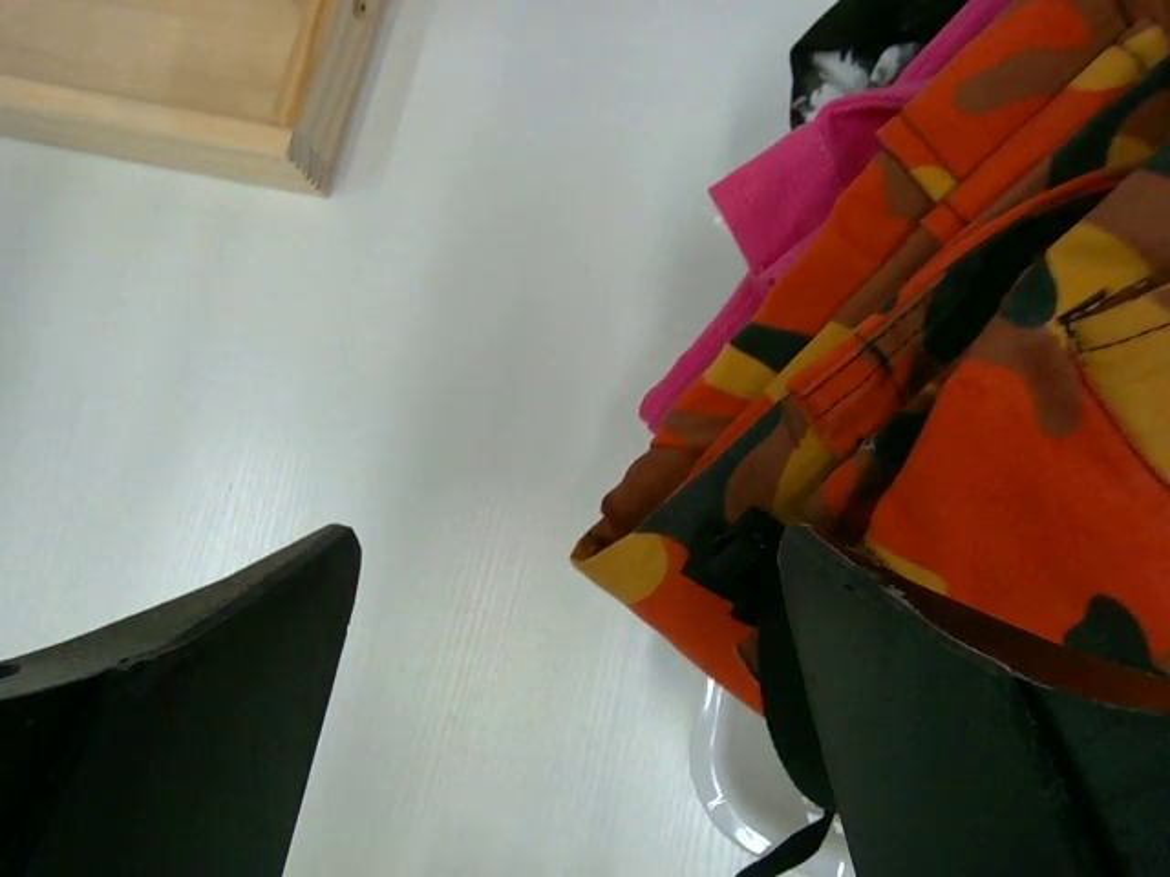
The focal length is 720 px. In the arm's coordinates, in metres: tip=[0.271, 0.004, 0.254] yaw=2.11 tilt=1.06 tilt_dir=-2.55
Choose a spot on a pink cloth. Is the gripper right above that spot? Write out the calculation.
Pink cloth: pixel (774, 201)
Where the gripper would land: (592, 555)
Gap right in the picture ≈ 0.060 m
Gap up in the picture ≈ 0.112 m
Picture right, in the arm's axes = (cos(yaw), sin(yaw)) = (cos(2.11), sin(2.11)) = (-0.513, 0.858)
Picture up, in the arm's axes = (-sin(yaw), cos(yaw)) = (-0.858, -0.513)
Move = gap right · picture right + gap up · picture up = 0.060 · (-0.513, 0.858) + 0.112 · (-0.858, -0.513) = (-0.127, -0.006) m
Goal = tip + move = (0.271, 0.004) + (-0.127, -0.006) = (0.144, -0.002) m
Distance to move = √((-0.127)² + (-0.006)²) = 0.127 m
Lined up (within 0.02 m)? 0.127 ≥ 0.02, so no
